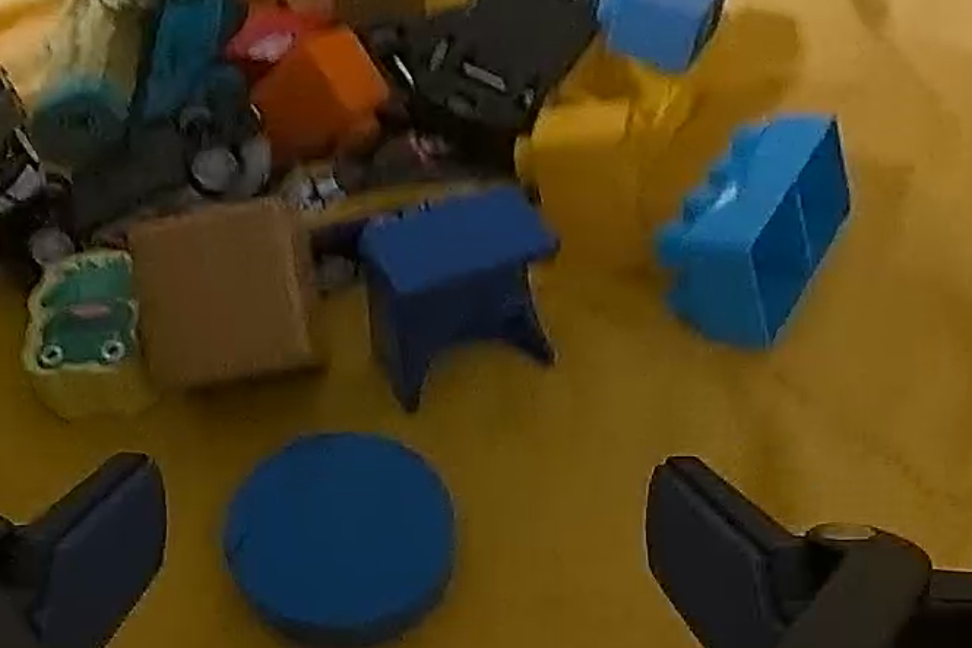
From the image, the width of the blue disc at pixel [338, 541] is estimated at 3.8 cm.
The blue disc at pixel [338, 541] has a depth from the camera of 17.3 cm.
